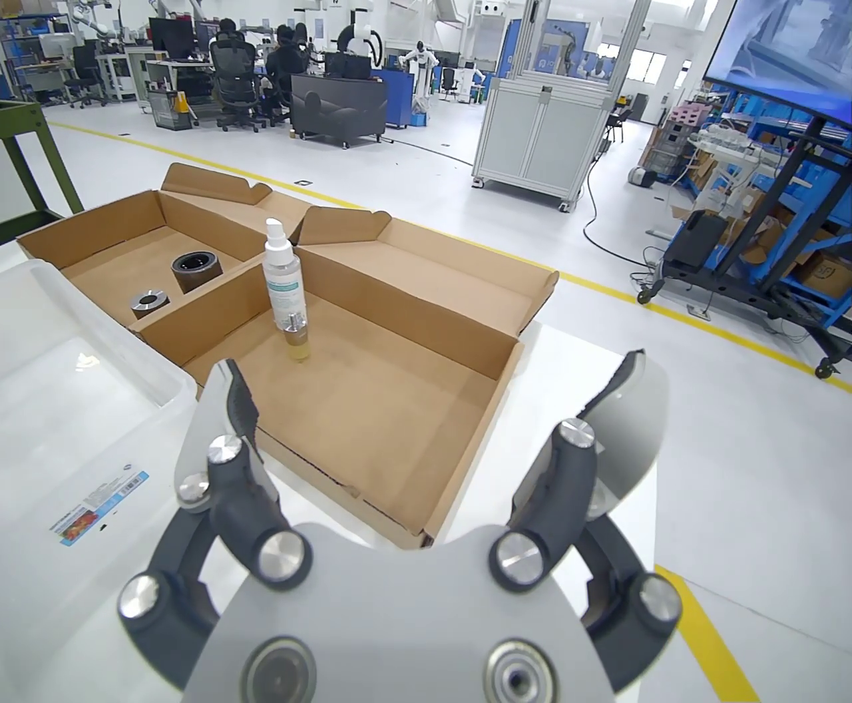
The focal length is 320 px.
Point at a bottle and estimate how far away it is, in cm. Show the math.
Pixel: (282, 267)
Opposite edges: (271, 218), (291, 314)
Size in the image = √((291 - 271)² + (314 - 218)²) = 98 px
Physical size ≈ 10.6 cm
Distance from the camera = focal length × physical size / size in the image = 320 × 10.6 / 98 = 34.6 cm
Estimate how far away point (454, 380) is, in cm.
37.9
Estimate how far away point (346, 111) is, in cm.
329.0
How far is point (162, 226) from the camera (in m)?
0.565
